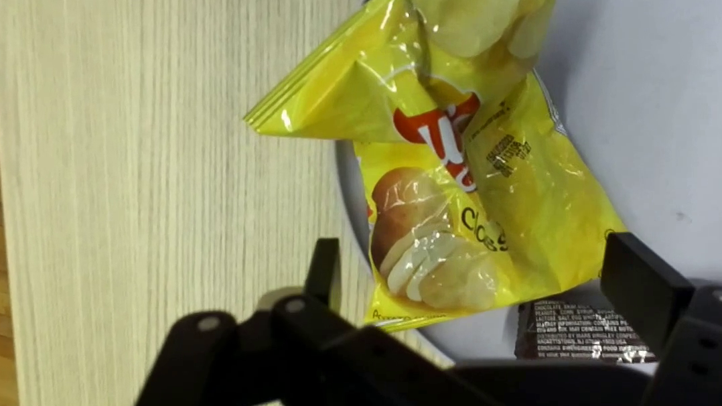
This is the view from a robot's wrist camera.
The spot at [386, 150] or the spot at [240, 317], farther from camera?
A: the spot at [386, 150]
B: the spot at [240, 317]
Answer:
B
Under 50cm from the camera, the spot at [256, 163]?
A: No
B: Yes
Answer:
B
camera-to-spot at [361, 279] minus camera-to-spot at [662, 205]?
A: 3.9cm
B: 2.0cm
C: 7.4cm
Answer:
A
